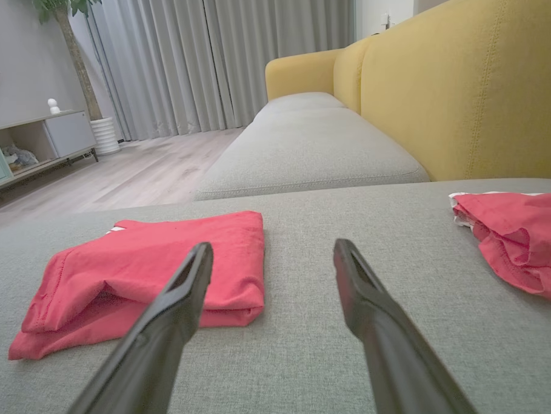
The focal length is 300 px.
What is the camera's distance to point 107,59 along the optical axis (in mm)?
3573

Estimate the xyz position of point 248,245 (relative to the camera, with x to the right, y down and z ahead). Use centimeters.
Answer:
(-2.6, 3.7, 28.1)

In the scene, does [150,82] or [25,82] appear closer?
[25,82]

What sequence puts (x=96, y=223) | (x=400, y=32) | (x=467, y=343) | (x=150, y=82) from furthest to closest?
(x=150, y=82)
(x=400, y=32)
(x=96, y=223)
(x=467, y=343)

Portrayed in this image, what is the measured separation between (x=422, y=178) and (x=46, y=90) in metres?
3.376

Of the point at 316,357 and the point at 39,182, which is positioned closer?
the point at 316,357

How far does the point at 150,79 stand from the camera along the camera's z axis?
3.635 metres

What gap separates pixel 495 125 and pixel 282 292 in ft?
1.733

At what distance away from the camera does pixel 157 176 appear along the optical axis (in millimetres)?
2134

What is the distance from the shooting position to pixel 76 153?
103.78 inches

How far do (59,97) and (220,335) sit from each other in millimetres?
3550

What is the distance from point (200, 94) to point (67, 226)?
138.68 inches

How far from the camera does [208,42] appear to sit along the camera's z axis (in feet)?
11.306

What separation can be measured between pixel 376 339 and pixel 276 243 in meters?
0.260

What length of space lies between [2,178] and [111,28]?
236.0 cm

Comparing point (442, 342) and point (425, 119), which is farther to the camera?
point (425, 119)

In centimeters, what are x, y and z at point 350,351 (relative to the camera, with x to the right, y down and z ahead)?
(5.2, 10.0, 20.1)

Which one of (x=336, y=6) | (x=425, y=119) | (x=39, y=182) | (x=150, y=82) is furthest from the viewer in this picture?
(x=150, y=82)

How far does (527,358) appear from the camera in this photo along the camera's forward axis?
0.597 ft

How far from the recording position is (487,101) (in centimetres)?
53.7

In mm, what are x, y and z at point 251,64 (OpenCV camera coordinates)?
(-278, -1624, 3515)

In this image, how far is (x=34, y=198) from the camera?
2030 millimetres

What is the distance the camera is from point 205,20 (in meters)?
3.361
